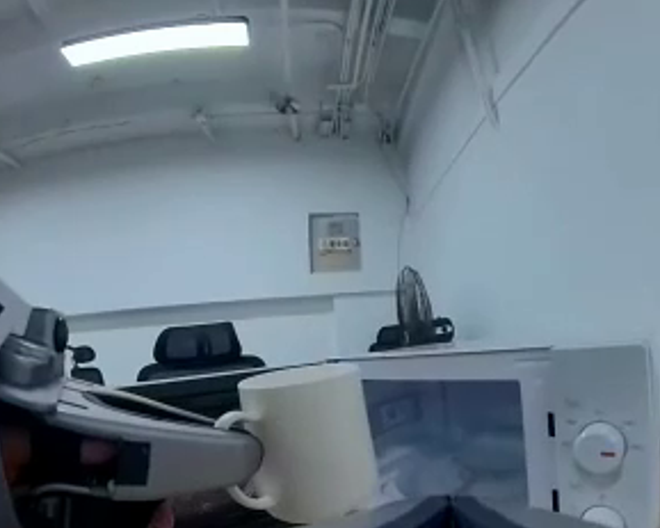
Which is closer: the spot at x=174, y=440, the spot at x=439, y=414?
spot at x=174, y=440

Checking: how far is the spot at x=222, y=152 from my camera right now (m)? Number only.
3.36

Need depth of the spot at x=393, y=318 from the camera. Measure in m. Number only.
3.17

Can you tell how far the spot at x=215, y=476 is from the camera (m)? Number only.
0.15

